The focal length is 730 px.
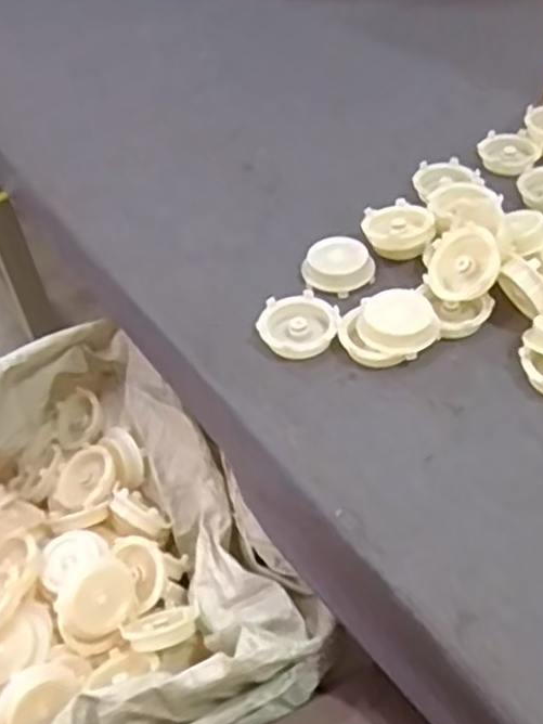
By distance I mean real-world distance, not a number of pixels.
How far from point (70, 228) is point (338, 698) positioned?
452 mm

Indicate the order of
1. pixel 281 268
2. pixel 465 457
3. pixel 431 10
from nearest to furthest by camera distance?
pixel 465 457 → pixel 281 268 → pixel 431 10

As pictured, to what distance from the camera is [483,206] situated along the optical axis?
0.55m

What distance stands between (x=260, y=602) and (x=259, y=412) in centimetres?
15.1

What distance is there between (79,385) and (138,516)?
0.20 metres

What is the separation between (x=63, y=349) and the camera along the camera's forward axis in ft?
2.28

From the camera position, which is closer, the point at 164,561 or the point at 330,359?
the point at 330,359

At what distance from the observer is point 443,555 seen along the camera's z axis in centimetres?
41.7

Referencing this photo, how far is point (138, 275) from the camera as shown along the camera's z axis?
64.1 cm

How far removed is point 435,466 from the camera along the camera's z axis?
1.505 ft

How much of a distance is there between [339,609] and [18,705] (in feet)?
0.77

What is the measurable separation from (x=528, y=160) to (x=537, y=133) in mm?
41

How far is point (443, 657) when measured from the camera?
1.259 feet

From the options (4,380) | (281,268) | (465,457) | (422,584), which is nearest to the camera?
(422,584)

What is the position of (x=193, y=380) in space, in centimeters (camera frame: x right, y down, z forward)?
(-5.9, 1.4, 56.0)

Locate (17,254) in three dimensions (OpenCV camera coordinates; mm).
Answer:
(-578, -247, 1687)

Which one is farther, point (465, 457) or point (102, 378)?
point (102, 378)

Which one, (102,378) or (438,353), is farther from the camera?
(102,378)

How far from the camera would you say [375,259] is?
1.982 feet

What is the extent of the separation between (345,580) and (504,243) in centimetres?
26.8

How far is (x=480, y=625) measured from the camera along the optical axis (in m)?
0.39

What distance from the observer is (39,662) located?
53.6cm

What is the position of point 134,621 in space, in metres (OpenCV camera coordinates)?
(-0.106, 0.201, 0.587)
